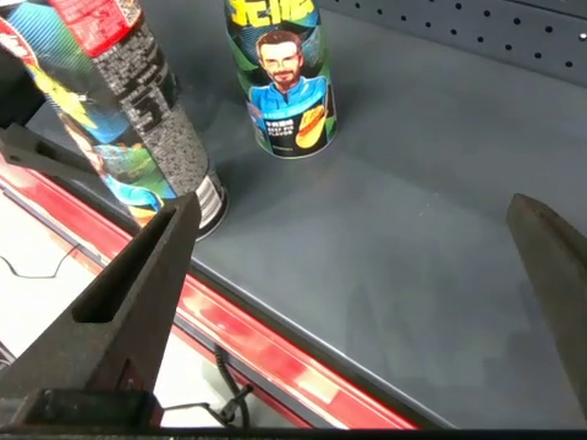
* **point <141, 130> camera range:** 190 millimetres
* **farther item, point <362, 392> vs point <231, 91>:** point <231, 91>
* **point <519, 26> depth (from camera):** 300 millimetres
